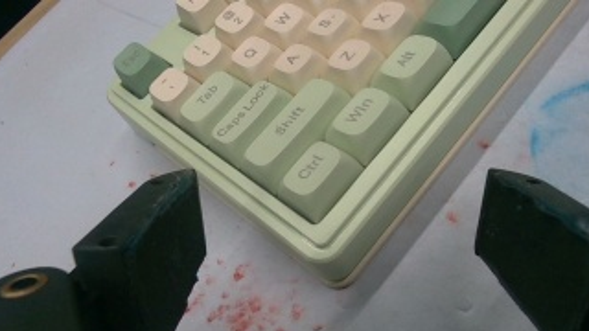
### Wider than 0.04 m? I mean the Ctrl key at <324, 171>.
no

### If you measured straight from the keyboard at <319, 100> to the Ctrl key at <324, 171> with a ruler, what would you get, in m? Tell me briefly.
The distance separating the keyboard at <319, 100> and the Ctrl key at <324, 171> is roughly 0.027 m.

